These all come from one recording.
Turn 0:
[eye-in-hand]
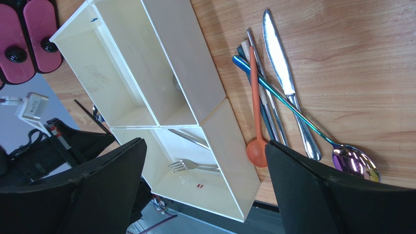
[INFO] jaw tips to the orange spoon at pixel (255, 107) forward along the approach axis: 9.0 cm.
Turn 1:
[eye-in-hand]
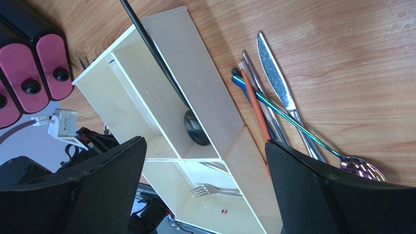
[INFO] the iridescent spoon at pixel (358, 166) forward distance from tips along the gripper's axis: 1.8 cm.
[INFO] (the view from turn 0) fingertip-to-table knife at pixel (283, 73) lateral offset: 8.5 cm right.
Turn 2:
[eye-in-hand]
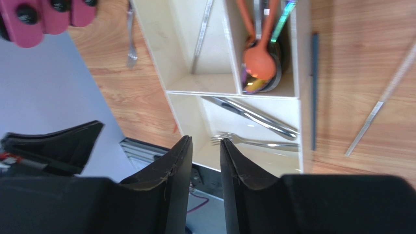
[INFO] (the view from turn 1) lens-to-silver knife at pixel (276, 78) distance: 22.6 cm.
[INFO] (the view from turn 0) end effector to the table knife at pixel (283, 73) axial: 9.8 cm.
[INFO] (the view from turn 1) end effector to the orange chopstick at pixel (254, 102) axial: 8.6 cm.
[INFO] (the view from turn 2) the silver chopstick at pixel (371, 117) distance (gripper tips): 25.1 cm.
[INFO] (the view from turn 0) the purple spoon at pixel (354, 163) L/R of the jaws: Right.
